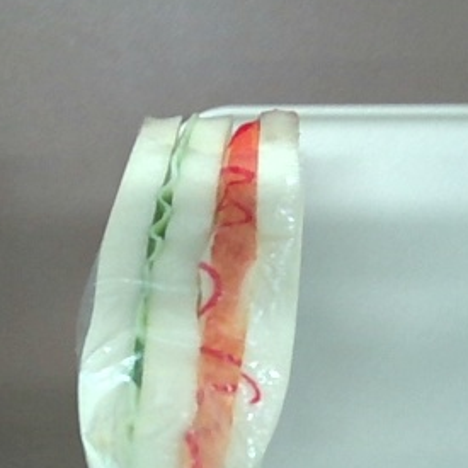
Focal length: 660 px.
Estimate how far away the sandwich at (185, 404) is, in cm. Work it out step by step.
Real size ≈ 4.3 cm
Opposite edges: (78, 394), (280, 414)
Size in the image = √((280 − 78)² + (414 − 394)²) = 203 px
Depth = focal length × real size / size in the image = 660 × 4.3 / 203 = 14.0 cm
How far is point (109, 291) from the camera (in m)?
0.151
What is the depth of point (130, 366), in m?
0.141
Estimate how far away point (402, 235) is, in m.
0.295
